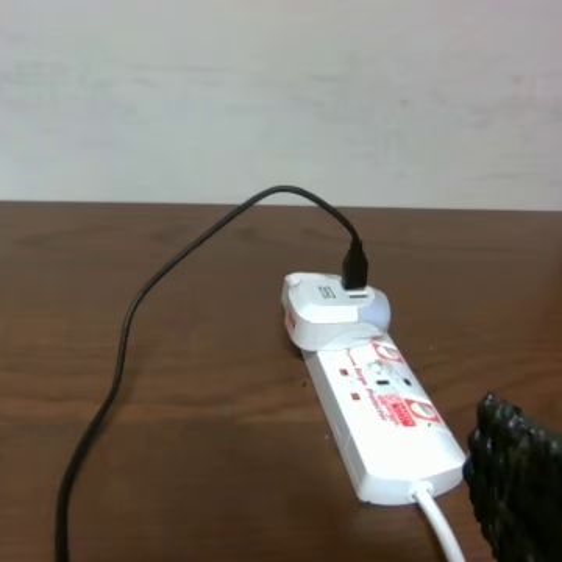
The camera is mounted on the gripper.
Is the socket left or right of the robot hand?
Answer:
right
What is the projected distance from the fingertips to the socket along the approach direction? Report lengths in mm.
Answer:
168
